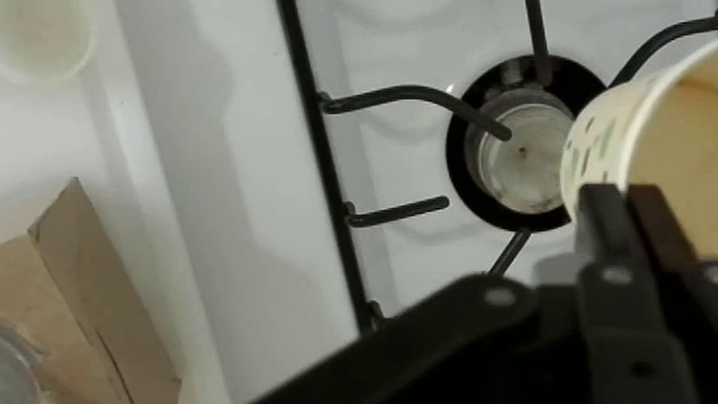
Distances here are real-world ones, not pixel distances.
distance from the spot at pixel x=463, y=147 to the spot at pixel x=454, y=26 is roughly 6.5 cm
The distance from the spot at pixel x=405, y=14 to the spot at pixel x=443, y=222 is 11.3 cm.
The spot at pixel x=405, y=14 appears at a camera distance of 41.8 cm.
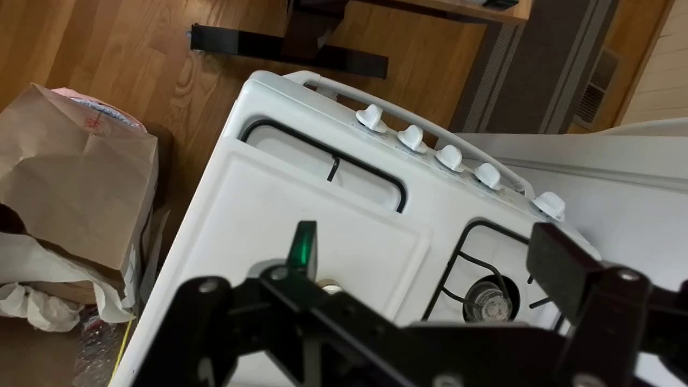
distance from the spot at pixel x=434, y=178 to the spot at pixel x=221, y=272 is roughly 30.6 cm
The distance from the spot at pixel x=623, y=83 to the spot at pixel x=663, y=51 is 15.6 cm.
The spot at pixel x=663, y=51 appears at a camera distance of 145.6 cm.
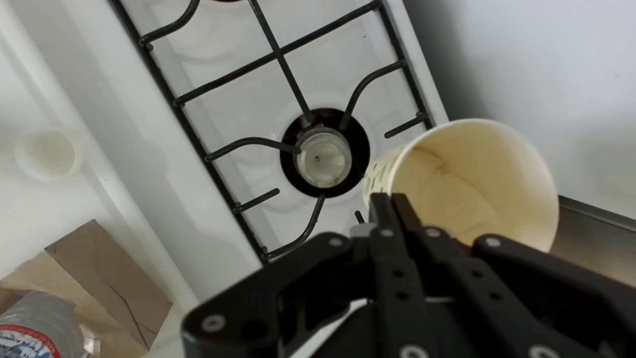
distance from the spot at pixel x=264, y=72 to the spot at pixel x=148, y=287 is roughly 23.5 cm
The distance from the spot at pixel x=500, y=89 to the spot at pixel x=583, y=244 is 18.6 cm.
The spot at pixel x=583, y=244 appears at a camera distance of 38.4 cm.
